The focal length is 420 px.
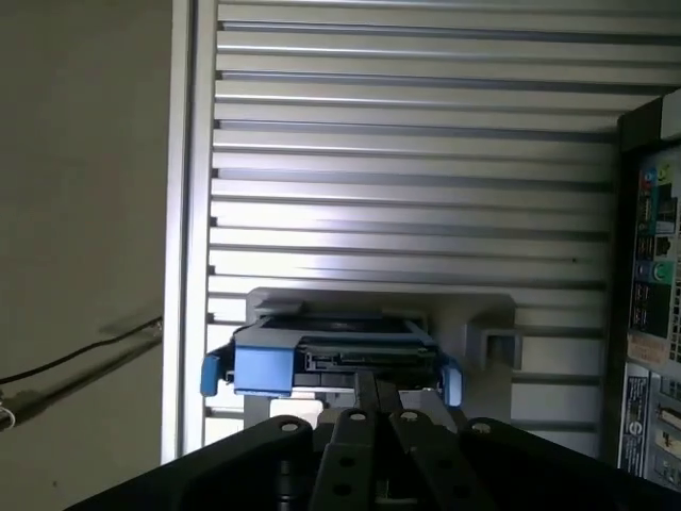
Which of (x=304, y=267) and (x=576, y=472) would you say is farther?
(x=304, y=267)

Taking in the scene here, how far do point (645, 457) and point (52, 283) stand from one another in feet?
4.360

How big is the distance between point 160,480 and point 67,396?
1.327 meters

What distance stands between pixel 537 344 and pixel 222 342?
0.261m

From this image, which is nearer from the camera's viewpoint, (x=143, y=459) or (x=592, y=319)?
(x=592, y=319)

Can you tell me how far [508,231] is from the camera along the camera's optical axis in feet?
1.135

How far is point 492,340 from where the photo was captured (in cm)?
32.9

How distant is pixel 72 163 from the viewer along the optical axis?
1.150 meters

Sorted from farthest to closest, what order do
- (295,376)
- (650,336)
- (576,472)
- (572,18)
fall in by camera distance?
(572,18)
(650,336)
(295,376)
(576,472)

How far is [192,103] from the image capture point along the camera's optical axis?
0.356 m

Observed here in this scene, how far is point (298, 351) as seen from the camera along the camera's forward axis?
0.634 ft

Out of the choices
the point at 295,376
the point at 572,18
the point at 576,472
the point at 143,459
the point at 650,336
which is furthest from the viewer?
the point at 143,459

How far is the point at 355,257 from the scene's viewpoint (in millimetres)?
347

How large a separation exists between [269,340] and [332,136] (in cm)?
20.2

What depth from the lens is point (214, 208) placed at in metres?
0.350

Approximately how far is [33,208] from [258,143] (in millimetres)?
1130

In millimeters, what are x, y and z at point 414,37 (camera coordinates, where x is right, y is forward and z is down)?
(61, 344, -184)

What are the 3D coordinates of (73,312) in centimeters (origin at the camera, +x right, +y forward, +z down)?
(-73.2, 114.9, 14.0)

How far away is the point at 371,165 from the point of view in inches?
13.63

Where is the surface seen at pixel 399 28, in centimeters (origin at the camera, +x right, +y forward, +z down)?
(4.9, 34.4, -19.2)

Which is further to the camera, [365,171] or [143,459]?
[143,459]

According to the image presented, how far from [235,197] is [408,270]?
0.510 feet

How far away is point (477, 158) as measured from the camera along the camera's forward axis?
1.132 ft
